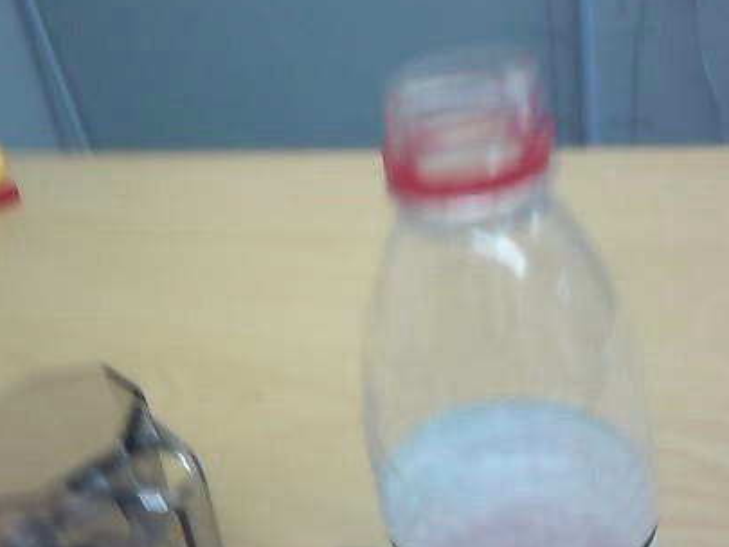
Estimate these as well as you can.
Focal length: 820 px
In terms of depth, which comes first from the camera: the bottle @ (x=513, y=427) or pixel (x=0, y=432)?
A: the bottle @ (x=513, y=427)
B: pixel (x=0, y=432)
A
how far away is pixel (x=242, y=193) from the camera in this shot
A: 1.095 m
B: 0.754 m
B
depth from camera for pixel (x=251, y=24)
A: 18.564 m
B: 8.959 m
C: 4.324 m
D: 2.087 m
D
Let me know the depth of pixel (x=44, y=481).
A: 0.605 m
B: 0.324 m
B
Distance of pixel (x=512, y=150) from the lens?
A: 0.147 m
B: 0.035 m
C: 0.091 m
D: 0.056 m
A
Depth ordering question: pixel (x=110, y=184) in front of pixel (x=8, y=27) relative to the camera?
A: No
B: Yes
B
